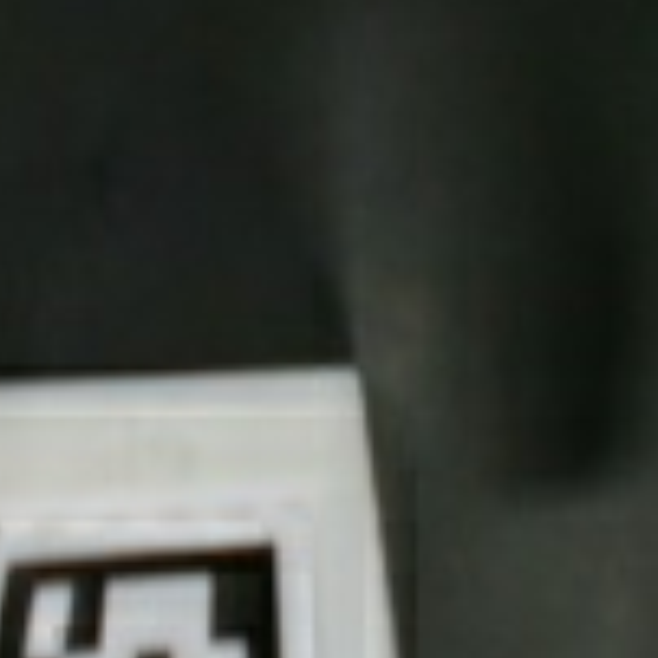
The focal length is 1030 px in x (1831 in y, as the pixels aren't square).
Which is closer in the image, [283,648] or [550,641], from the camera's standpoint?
[283,648]

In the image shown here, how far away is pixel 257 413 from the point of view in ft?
0.292

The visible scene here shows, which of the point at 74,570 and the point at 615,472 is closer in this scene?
the point at 74,570

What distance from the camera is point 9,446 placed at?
0.085 metres

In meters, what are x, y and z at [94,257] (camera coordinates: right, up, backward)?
(-0.020, 0.003, -0.088)

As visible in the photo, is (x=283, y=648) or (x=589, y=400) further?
(x=589, y=400)

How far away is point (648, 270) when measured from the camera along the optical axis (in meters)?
0.093

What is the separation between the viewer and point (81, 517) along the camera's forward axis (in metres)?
0.080

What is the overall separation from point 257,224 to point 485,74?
0.068ft

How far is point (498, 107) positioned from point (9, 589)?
45 millimetres

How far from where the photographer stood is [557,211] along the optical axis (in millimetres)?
90

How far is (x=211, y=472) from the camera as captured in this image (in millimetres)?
84

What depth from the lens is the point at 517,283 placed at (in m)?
0.092

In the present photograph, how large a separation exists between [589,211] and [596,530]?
19mm

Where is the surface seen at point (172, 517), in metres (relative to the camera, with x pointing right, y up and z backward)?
(-0.012, -0.008, -0.080)

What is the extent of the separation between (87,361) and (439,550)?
34 mm

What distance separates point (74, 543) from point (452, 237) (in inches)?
1.39

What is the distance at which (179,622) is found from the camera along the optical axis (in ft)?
0.239

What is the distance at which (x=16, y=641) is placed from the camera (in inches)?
2.81

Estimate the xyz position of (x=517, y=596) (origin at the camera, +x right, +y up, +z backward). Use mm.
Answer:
(19, -15, -101)

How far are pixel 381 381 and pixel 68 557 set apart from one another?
0.030 m
